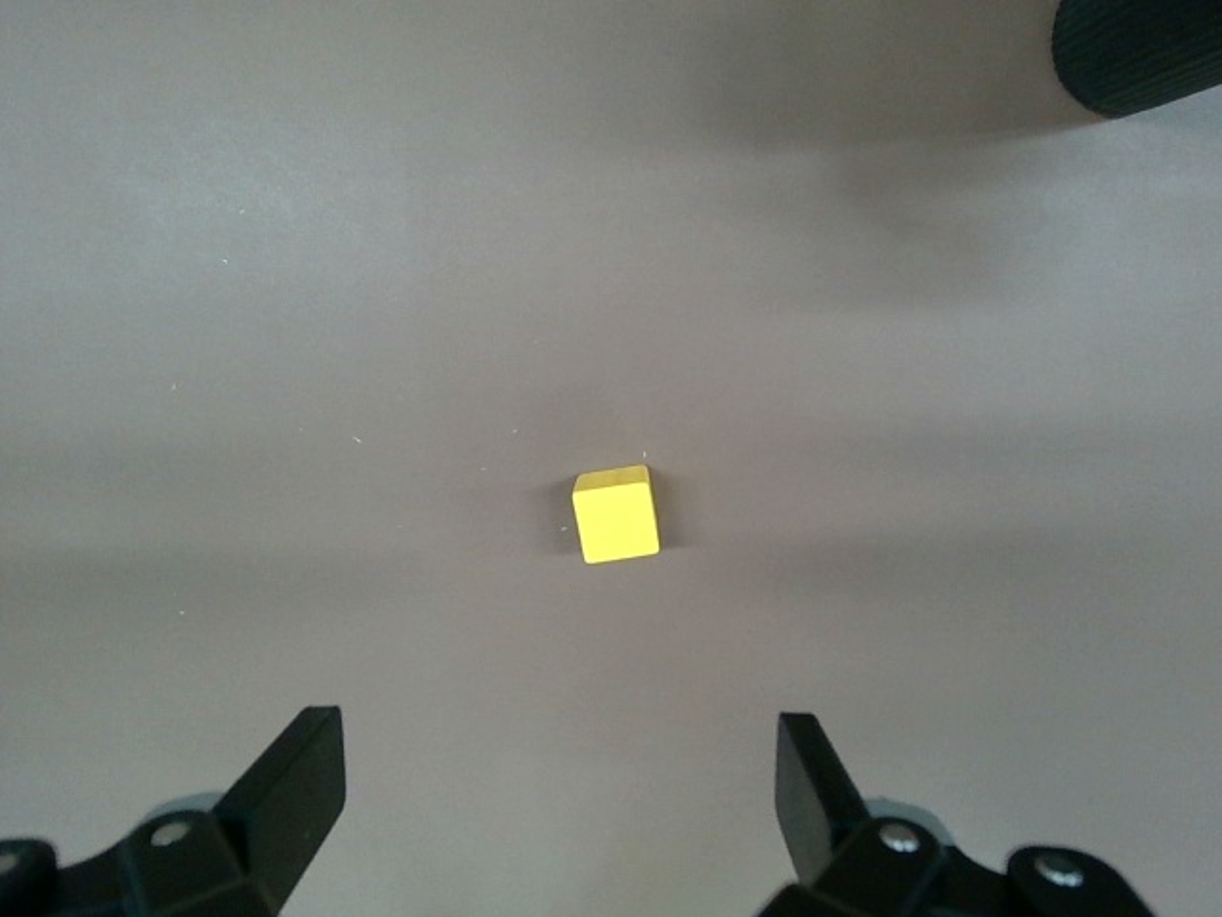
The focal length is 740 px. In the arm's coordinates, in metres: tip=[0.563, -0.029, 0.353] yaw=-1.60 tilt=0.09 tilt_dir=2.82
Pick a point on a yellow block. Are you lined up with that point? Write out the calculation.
Yellow block: at (613, 501)
Where the gripper would land: (608, 444)
Offset right in the picture ≈ 0.005 m
Offset up in the picture ≈ -0.027 m
Picture right, in the arm's axes = (cos(yaw), sin(yaw)) = (cos(-1.60), sin(-1.60)) = (-0.029, -1.000)
Picture up, in the arm's axes = (-sin(yaw), cos(yaw)) = (1.000, -0.029)
Move = offset right × picture right + offset up × picture up = 0.005 × (-0.029, -1.000) + (-0.027) × (1.000, -0.029) = (-0.027, -0.004) m
Target = tip + move = (0.563, -0.029) + (-0.027, -0.004) = (0.536, -0.033) m
Length of the move = √((-0.027)² + (-0.004)²) = 0.027 m
Lined up (within 0.02 m)? 0.027 ≥ 0.02, so no
